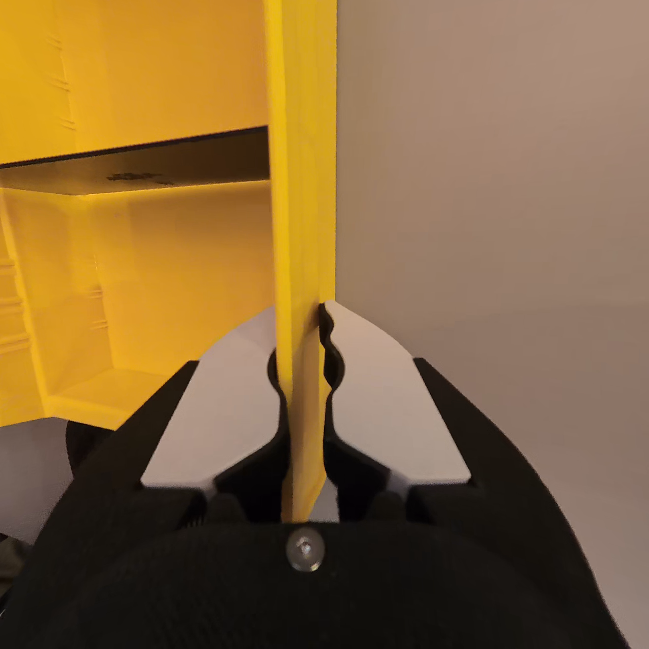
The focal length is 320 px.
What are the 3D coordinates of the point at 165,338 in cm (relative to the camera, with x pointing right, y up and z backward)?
(-11.3, -0.9, -22.4)

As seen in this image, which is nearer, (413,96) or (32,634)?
(32,634)

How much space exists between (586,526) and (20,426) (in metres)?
0.474

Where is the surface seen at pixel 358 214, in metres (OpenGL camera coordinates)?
(0.018, 0.060, -0.175)

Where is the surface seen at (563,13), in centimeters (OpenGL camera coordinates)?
(9.5, 12.5, -13.4)

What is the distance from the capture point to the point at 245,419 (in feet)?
0.251

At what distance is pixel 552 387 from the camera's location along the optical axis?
16.7 cm

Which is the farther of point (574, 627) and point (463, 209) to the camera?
point (463, 209)

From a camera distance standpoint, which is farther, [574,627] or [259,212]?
[259,212]

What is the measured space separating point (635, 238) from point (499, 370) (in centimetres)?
7.9

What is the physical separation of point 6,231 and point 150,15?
0.488ft

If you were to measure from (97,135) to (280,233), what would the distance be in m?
0.198

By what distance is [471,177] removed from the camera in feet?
0.512

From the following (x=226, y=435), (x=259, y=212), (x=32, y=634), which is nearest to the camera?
(x=32, y=634)

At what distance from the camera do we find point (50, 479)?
0.324 meters

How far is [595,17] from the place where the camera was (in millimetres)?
131

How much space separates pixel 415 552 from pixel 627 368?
0.165m

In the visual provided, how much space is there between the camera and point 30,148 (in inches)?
7.39

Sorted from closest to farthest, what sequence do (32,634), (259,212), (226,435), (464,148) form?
(32,634), (226,435), (464,148), (259,212)

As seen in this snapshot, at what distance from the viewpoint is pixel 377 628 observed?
0.141 ft

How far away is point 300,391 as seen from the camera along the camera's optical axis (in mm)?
116

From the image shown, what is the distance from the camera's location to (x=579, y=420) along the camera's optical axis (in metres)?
0.167
